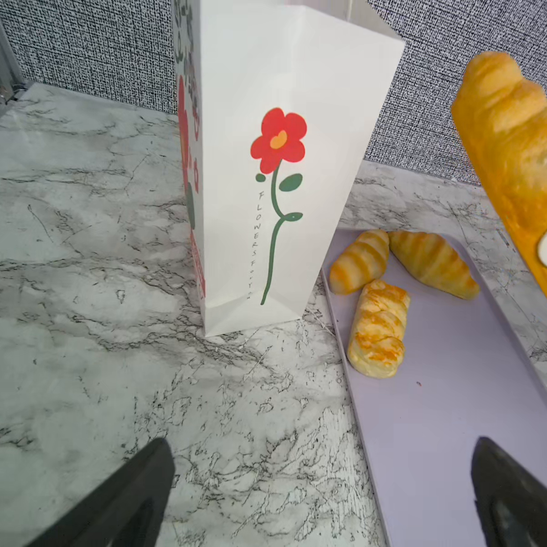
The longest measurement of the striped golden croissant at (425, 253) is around 5 in.
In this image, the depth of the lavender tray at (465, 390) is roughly 15 in.
